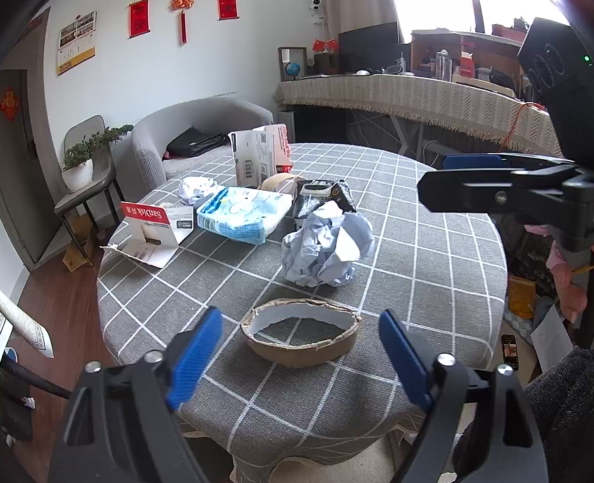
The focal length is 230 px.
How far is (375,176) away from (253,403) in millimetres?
300

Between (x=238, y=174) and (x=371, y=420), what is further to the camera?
(x=238, y=174)

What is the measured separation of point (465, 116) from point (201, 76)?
154.2 cm

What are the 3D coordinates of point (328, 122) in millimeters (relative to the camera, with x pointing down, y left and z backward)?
(-882, -228, -1566)

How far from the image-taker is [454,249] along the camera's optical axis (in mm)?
174

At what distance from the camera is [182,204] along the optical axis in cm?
27.8

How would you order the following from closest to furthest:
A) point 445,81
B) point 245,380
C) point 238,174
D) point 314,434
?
point 314,434, point 245,380, point 238,174, point 445,81

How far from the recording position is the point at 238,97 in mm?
1421

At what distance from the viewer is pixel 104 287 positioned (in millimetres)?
163

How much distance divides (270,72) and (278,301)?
184.2cm

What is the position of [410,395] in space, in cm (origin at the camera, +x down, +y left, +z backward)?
(5.6, -4.2, -6.4)

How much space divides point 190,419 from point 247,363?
0.159ft

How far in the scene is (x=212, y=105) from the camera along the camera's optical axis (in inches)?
48.59

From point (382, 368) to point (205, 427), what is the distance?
0.100 meters

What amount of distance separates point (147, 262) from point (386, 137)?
5.246ft

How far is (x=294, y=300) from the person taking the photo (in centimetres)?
12.6

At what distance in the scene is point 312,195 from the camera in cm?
21.6

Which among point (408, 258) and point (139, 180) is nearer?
point (408, 258)

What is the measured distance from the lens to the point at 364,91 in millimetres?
897

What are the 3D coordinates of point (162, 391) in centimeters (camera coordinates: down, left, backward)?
(4.7, 4.2, -5.3)

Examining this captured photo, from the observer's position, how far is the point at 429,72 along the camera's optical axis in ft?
2.430

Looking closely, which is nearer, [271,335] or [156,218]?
[271,335]

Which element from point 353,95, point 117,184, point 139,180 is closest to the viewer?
point 353,95
